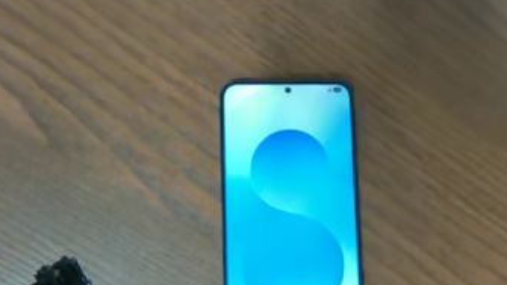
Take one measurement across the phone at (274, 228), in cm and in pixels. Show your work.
Actual size: about 7.4 cm
Endpoints: (222, 230), (358, 226)
Apparent size = sqrt((358 - 222)^2 + (230 - 226)^2) = 136 px
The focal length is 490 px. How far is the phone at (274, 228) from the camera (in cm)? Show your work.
Depth = focal length * actual size / apparent size = 490 * 7.4 / 136 = 26.7 cm
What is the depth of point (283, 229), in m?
0.266
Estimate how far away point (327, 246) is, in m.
0.270
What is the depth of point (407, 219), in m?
0.292
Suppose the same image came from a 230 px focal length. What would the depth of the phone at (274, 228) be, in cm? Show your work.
Depth = focal length * actual size / apparent size = 230 * 7.4 / 136 = 12.5 cm
